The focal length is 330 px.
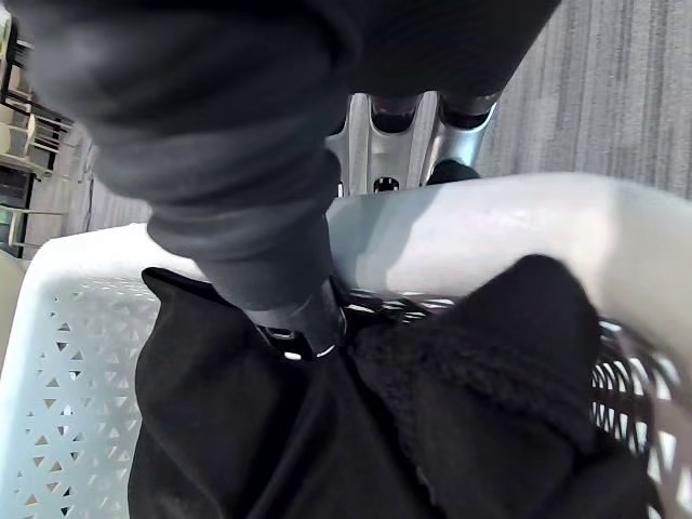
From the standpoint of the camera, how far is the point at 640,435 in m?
0.076

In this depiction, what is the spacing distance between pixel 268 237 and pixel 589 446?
72 mm

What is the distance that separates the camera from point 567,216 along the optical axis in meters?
0.069

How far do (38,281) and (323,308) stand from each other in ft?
0.618

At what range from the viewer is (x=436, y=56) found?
0.199ft

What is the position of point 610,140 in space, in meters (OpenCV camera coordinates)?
(0.459, -0.221, 0.545)

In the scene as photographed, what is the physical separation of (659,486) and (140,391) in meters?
0.146

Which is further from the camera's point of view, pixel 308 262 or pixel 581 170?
pixel 581 170

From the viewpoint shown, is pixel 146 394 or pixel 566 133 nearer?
pixel 146 394

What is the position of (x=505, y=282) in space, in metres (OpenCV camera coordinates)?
(0.037, 0.002, 0.072)

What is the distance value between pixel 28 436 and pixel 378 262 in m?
0.241

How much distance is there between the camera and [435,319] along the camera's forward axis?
0.250ft

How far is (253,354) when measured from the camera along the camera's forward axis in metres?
0.103

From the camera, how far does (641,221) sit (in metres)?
0.064

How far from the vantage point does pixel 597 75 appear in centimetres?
56.7

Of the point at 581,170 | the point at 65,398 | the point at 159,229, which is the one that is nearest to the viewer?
the point at 159,229

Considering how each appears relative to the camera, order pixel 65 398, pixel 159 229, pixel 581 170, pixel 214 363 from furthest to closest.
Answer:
pixel 581 170 > pixel 65 398 > pixel 214 363 > pixel 159 229

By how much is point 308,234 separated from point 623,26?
2.654ft

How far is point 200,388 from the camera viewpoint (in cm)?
10.7

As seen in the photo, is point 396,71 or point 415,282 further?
point 415,282

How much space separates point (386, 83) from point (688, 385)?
0.280 feet

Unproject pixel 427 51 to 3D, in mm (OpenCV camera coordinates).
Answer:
(16, -39, 58)

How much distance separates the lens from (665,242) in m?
0.063
